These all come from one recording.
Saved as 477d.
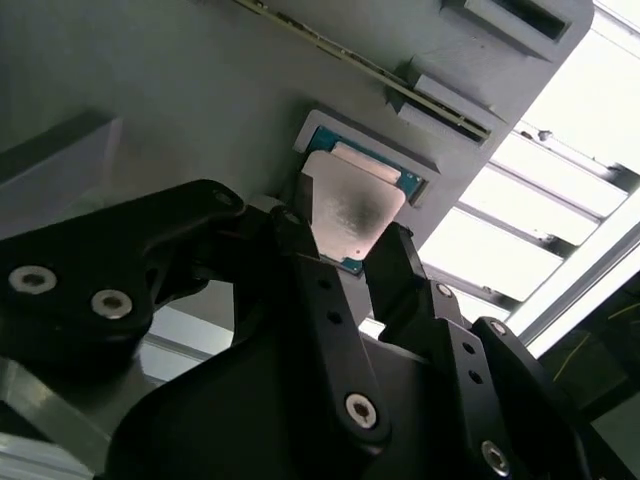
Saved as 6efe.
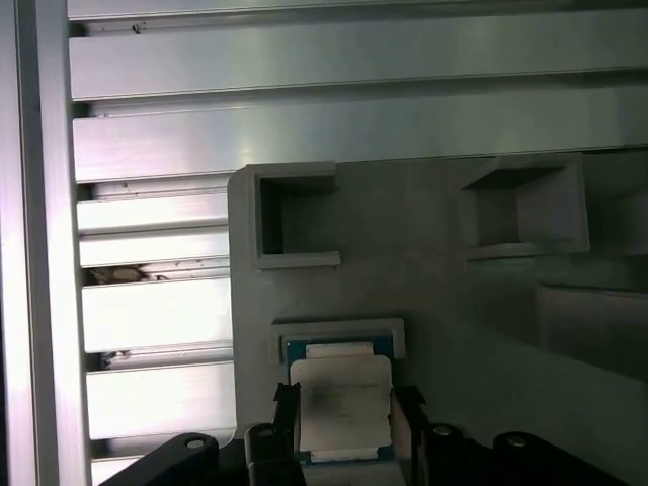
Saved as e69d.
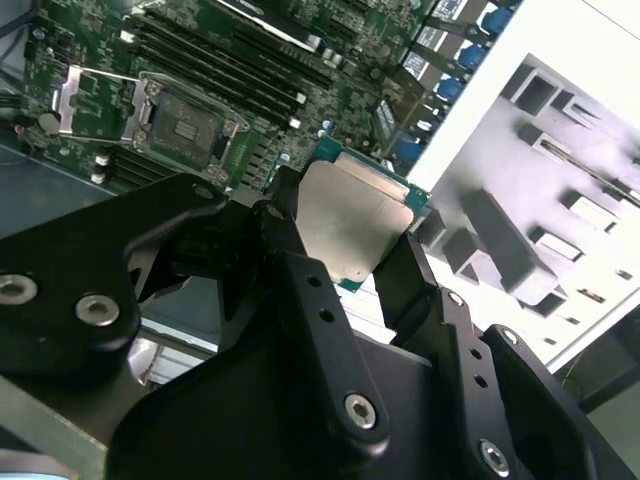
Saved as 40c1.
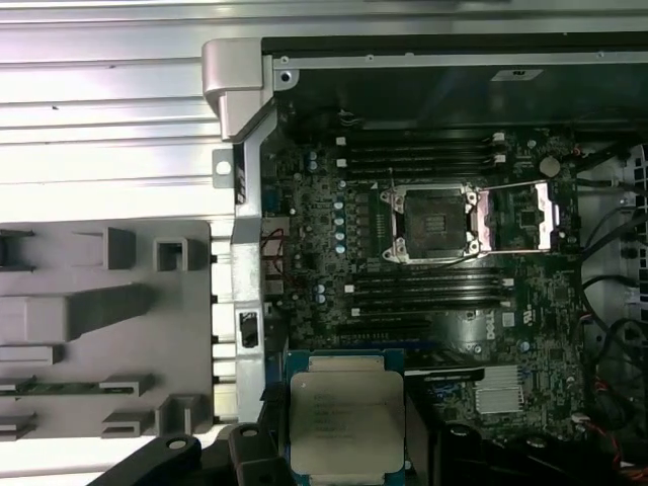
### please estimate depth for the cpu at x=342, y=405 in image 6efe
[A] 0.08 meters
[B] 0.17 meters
[B] 0.17 meters

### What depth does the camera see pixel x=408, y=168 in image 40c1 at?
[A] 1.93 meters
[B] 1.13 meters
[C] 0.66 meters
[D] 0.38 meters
[D] 0.38 meters

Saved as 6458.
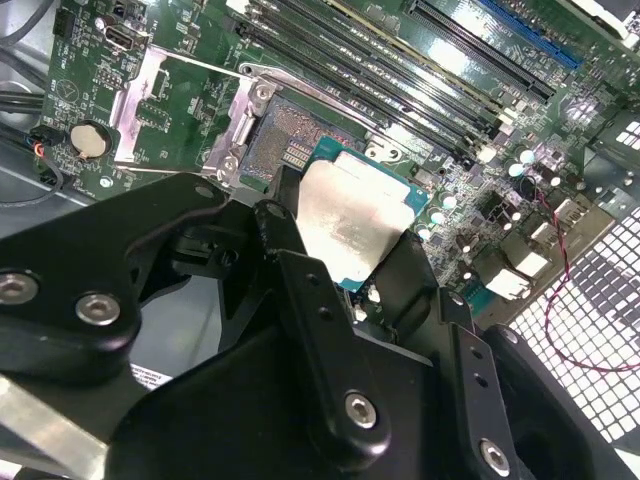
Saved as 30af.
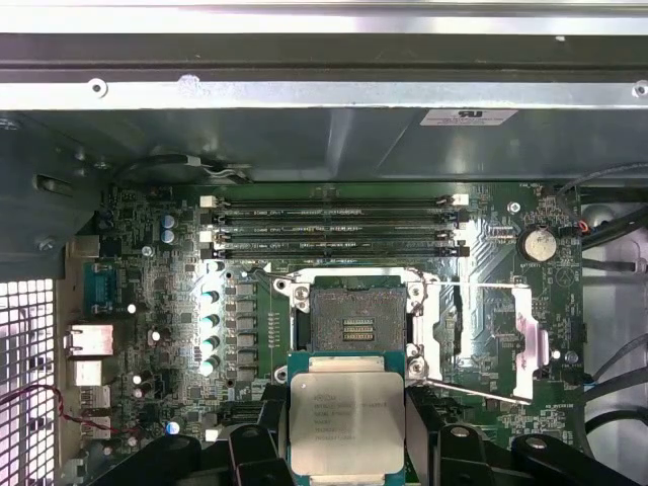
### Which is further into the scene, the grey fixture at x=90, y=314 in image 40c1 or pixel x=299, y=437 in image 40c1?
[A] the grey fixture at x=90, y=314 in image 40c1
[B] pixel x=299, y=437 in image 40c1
[A] the grey fixture at x=90, y=314 in image 40c1

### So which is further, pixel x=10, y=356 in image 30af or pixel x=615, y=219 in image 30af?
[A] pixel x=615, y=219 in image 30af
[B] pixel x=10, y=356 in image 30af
[A] pixel x=615, y=219 in image 30af

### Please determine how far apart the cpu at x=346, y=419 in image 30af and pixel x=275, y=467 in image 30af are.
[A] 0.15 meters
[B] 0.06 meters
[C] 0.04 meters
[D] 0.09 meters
[B] 0.06 meters

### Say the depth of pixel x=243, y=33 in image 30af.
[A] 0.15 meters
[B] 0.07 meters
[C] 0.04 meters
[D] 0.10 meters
[D] 0.10 meters

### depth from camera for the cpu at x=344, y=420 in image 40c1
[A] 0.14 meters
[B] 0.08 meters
[A] 0.14 meters

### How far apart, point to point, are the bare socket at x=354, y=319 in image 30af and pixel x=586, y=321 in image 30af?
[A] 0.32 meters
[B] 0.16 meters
[B] 0.16 meters

